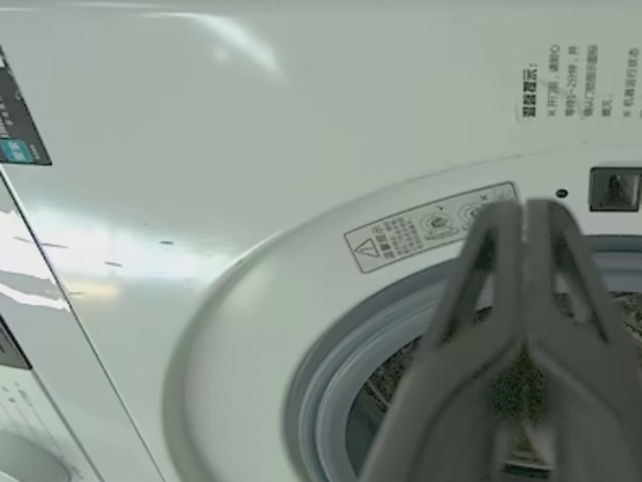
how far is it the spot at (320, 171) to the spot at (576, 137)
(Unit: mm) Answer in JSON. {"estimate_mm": 99}
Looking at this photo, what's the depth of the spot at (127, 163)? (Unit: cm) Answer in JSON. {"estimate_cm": 33.2}
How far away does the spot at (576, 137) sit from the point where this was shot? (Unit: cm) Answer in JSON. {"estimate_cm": 28.0}
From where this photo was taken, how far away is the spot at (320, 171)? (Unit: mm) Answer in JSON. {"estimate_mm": 314}
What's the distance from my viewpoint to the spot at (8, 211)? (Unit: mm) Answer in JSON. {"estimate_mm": 366}
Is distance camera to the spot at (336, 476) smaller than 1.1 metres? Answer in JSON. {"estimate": true}
